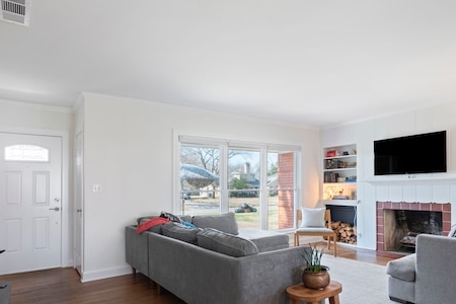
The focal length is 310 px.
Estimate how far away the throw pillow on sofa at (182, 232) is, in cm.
308.8
